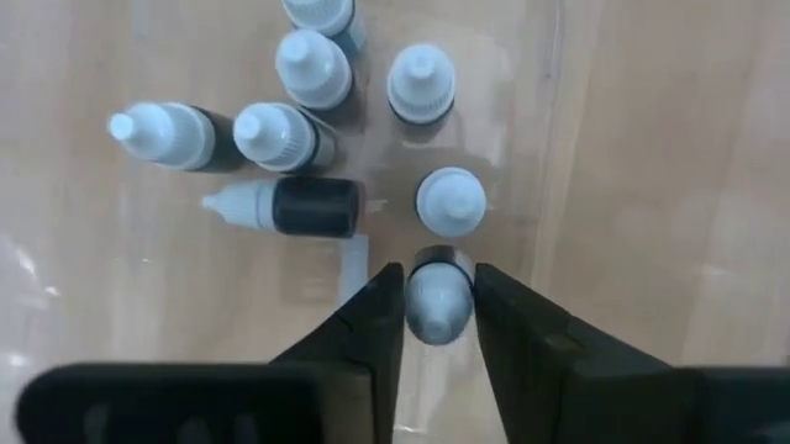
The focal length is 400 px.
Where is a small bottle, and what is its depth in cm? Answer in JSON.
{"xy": [177, 136], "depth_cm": 10.0}
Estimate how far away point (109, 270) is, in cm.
15.6
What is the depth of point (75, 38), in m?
0.149
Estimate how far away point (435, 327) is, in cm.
8.9
